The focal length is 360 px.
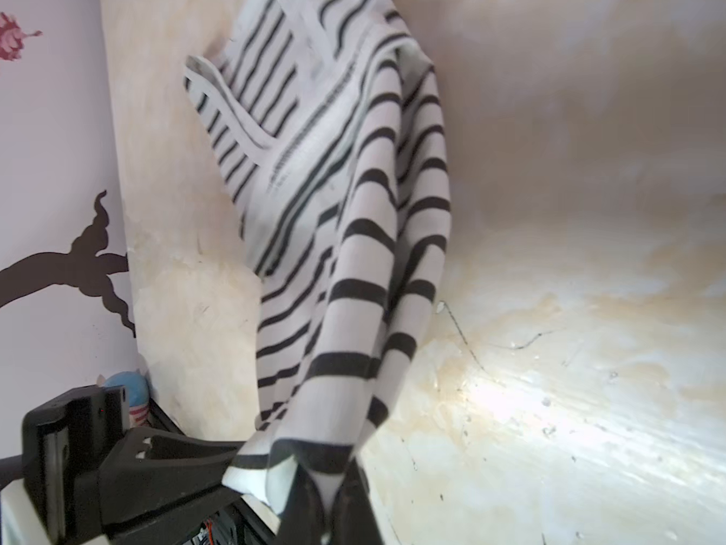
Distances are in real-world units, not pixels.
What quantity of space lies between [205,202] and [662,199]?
1.123ft

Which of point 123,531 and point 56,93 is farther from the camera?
point 56,93

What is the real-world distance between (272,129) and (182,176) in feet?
0.608

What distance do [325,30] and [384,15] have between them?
0.144ft

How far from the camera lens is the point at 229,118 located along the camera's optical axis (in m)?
0.287

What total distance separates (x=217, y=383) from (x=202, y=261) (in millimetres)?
126

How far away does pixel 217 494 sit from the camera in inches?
7.30

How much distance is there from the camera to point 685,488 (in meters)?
0.137

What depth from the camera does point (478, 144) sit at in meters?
0.164

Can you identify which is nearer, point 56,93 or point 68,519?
point 68,519

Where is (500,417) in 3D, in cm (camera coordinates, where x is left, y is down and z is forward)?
(-6.2, 6.2, 17.6)

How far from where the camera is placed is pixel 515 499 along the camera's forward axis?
0.177m

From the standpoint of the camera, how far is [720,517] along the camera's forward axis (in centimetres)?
13.2

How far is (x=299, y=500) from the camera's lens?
7.4cm

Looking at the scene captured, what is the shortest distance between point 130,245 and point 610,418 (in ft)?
2.048

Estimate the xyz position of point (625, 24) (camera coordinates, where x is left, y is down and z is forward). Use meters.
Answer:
(-0.086, -0.077, 0.127)

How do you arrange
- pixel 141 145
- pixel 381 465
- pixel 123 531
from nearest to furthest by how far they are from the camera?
pixel 123 531, pixel 381 465, pixel 141 145

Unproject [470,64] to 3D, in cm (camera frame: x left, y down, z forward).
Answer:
(-4.6, -8.5, 16.2)

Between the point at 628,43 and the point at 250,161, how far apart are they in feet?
0.749

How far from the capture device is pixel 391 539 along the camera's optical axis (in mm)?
237

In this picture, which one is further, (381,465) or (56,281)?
(56,281)

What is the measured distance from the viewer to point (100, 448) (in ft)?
0.564

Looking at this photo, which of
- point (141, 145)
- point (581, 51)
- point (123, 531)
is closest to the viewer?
point (581, 51)
